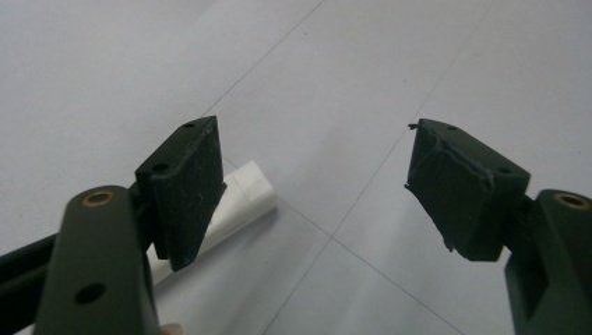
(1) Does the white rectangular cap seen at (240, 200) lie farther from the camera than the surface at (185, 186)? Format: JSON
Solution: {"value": true}
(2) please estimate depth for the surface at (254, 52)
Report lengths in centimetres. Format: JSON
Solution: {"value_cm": 18.2}
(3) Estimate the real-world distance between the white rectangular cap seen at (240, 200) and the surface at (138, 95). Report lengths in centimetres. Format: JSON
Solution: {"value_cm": 9.5}
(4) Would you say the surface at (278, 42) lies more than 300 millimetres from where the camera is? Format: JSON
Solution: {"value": false}
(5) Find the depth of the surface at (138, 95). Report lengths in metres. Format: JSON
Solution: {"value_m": 0.168}
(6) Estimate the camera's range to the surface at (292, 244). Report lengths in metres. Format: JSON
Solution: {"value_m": 0.137}
